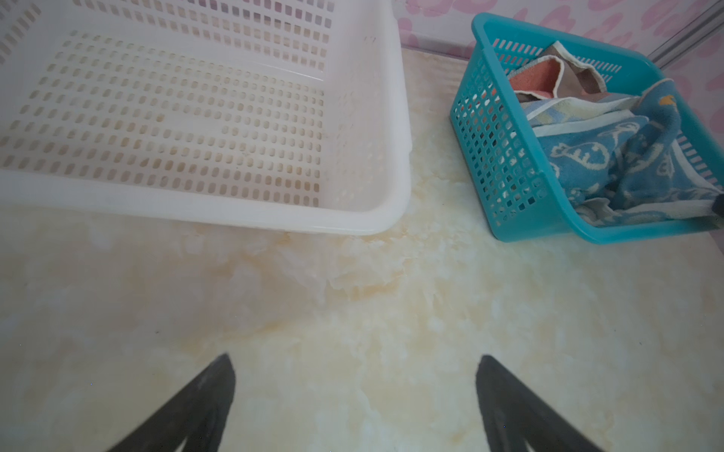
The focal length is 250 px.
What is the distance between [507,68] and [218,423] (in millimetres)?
446

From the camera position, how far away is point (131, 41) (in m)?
0.262

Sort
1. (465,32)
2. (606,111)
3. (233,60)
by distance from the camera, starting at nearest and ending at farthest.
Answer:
(233,60) < (606,111) < (465,32)

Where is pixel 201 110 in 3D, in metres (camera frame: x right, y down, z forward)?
(-0.152, -0.108, 0.255)

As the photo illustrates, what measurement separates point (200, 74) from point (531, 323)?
440 mm

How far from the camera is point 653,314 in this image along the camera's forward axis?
0.336m

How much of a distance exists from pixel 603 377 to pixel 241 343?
378mm

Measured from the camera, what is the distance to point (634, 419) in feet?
0.885

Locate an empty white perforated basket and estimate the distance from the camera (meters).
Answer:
(235, 211), 0.130 meters

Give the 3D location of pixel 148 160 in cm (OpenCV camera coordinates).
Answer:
(-18.1, -5.3, 22.4)

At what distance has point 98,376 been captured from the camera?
16.9 centimetres

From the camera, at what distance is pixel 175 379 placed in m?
0.180

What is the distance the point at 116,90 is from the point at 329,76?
0.697ft

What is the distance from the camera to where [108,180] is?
209 millimetres

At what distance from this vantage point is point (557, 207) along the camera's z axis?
8.16 inches

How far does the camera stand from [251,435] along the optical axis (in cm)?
18.0

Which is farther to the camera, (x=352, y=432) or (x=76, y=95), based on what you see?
(x=76, y=95)

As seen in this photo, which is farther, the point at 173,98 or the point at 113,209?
the point at 173,98
